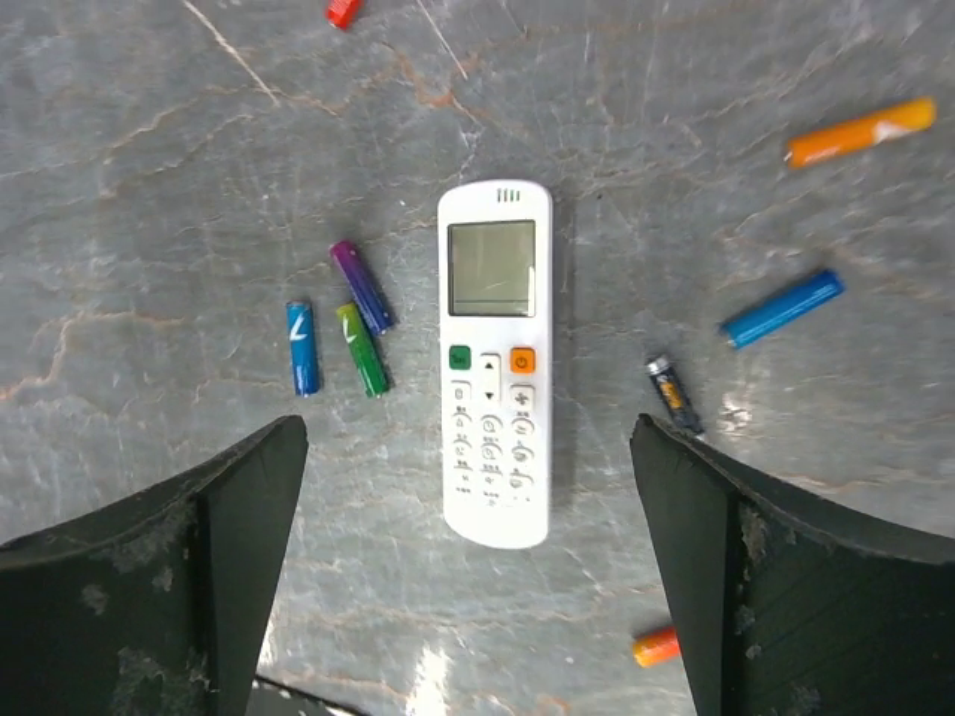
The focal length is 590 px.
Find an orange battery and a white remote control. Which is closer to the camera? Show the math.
Orange battery: at (900, 120), depth ≈ 19.1 cm
White remote control: at (496, 230), depth ≈ 22.4 cm
Comparison: 19.1 < 22.4
Closer: orange battery
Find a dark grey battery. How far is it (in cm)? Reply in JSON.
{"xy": [664, 379], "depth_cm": 22.3}
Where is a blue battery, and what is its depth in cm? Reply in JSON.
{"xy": [824, 287], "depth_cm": 20.4}
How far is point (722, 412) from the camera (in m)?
0.228
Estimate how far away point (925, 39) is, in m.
0.195
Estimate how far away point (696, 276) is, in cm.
22.4
